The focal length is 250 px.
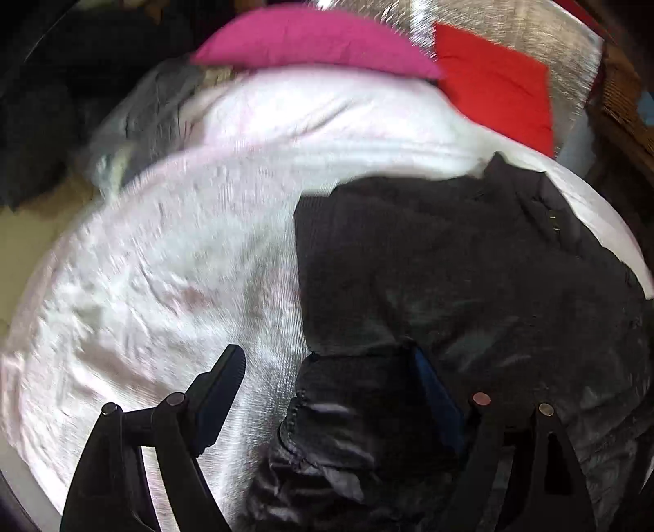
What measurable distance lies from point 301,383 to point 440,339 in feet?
0.240

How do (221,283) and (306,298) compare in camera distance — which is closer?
(306,298)

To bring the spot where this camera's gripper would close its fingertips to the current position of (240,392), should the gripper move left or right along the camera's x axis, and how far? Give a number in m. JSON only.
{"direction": "left", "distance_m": 0.049}

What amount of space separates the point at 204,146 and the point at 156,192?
11.3 centimetres

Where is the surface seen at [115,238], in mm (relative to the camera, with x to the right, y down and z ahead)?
(-240, -48, 209)

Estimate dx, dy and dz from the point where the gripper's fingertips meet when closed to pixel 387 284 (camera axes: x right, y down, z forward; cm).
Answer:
(3.4, -3.3, 0.4)

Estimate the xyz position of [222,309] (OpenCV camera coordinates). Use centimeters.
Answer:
(-6.9, 1.9, 15.8)

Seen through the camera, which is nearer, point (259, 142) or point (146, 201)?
point (146, 201)

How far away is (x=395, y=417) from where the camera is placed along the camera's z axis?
10.1 cm

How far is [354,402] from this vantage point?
0.107 m

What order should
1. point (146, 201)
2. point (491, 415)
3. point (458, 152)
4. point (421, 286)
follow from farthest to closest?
point (458, 152)
point (146, 201)
point (421, 286)
point (491, 415)

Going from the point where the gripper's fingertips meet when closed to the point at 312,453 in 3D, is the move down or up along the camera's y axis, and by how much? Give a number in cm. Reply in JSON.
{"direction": "down", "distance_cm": 4.4}

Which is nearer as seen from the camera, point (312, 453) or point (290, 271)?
point (312, 453)

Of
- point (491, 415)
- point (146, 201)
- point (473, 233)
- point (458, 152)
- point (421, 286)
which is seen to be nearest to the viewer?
point (491, 415)

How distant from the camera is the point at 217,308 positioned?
0.159m

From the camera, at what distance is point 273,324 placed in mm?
151

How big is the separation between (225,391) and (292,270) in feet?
0.342

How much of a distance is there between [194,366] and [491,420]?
15.7 cm

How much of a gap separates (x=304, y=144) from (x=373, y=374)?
296 mm

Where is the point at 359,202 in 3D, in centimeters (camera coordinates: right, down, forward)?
(2.4, -5.6, 17.2)

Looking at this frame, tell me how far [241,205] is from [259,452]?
201 mm

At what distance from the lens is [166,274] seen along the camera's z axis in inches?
6.99

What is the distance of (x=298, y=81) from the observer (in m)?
0.298

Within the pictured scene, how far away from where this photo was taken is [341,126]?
0.312 m

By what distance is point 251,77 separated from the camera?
0.301 metres

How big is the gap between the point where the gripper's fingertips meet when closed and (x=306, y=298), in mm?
29

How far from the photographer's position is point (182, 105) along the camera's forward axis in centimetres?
28.8
